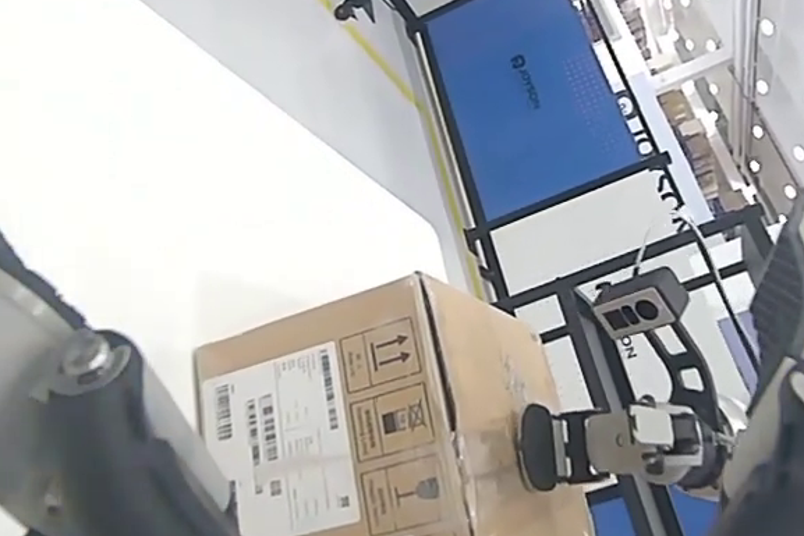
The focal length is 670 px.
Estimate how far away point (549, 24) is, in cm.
398.6
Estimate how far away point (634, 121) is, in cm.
360.5
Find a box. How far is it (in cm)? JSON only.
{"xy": [358, 425], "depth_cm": 37.3}
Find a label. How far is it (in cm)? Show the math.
Position in the image: (277, 419)
Opposite edges: (263, 363), (305, 533)
Size in the image = sqrt((305 - 263)^2 + (533 - 363)^2) = 175 px
Actual size: about 9.9 cm
Depth = focal length * actual size / size in the image = 670 * 9.9 / 175 = 37.9 cm
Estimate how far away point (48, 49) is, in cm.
39.7
